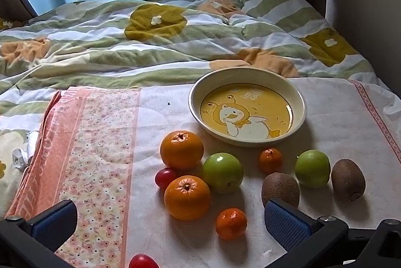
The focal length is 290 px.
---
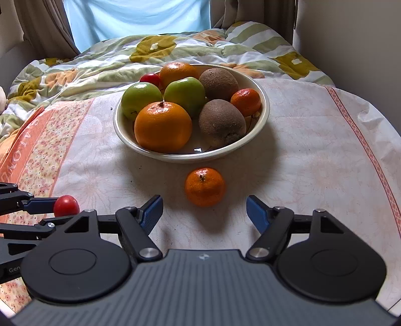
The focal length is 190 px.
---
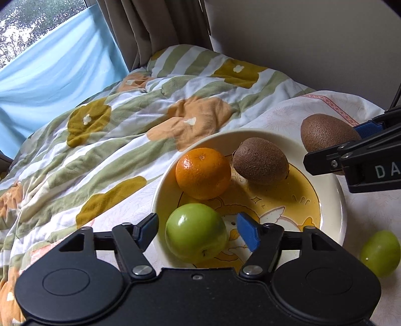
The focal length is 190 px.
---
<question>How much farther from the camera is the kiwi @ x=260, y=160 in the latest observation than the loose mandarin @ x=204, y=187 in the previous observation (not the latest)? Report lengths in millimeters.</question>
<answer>26 mm</answer>
